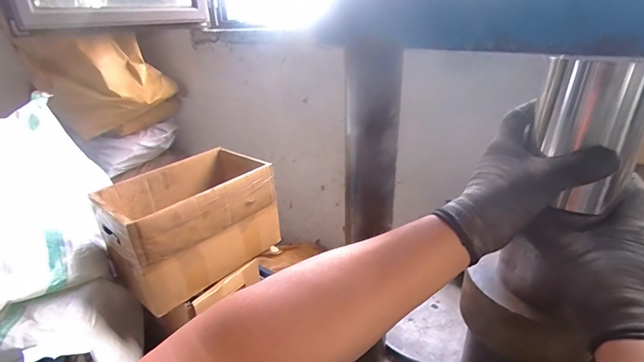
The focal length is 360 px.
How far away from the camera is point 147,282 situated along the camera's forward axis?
619mm

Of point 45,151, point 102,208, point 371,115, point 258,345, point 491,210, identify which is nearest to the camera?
point 258,345

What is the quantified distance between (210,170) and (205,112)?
2.154 ft

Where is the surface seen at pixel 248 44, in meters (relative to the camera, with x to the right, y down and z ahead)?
(-0.240, -0.444, 1.167)

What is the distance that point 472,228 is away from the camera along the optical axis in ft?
1.064

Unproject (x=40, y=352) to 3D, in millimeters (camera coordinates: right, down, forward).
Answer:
(-424, 258, 541)

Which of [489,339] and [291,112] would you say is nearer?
[489,339]

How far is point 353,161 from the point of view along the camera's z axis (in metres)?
0.435

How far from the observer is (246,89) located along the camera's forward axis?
50.58 inches

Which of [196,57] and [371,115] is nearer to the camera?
[371,115]

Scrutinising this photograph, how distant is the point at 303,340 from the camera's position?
0.270 m

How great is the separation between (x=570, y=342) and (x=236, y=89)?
121.2 cm

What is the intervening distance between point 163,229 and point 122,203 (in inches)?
6.42

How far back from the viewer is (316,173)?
1.265 meters

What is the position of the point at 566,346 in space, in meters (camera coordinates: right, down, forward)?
(0.245, 0.166, 0.360)

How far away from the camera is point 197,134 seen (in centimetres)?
149.5

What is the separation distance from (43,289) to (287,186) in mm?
864

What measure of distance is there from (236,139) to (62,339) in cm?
94.1

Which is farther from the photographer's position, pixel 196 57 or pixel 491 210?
pixel 196 57

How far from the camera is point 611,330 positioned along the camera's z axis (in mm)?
276

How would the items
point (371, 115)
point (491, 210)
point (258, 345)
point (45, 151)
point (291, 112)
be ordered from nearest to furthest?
point (258, 345) < point (491, 210) < point (371, 115) < point (45, 151) < point (291, 112)

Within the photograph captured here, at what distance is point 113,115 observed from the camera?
121.4 cm

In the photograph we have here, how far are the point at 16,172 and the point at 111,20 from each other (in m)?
0.518
